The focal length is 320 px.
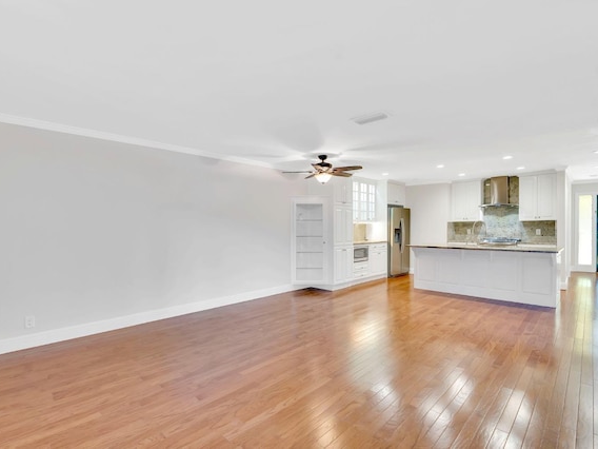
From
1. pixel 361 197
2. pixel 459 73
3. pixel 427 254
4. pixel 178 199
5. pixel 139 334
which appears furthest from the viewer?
pixel 361 197

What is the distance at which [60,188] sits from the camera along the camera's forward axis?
3.94 metres

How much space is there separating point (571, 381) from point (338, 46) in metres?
3.40

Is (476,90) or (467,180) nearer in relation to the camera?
(476,90)

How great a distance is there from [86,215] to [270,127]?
2.60 m

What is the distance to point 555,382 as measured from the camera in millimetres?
2762

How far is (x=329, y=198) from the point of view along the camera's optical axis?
6795 mm

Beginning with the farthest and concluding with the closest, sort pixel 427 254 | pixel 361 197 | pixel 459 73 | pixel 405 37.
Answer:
pixel 361 197 > pixel 427 254 > pixel 459 73 > pixel 405 37

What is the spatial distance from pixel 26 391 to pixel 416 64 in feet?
13.6

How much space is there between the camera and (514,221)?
7.63m

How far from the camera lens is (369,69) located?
96.8 inches

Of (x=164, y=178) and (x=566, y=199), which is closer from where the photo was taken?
(x=164, y=178)

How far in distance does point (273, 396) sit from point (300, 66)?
2.61 metres

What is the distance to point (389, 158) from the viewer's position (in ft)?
18.8

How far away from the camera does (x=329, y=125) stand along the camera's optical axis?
12.5 ft

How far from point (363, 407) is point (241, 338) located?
6.39 ft

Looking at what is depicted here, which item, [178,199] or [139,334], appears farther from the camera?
[178,199]

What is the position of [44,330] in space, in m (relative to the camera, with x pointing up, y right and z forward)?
(-1.25, -3.00, 3.82)

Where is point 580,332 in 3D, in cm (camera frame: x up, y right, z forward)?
(-138, 361, 403)

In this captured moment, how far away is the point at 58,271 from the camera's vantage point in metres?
3.91

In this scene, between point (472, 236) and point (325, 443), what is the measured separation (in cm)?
771

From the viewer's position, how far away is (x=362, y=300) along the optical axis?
19.1ft

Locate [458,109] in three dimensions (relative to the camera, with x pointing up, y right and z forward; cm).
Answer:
(119, 166, 328)
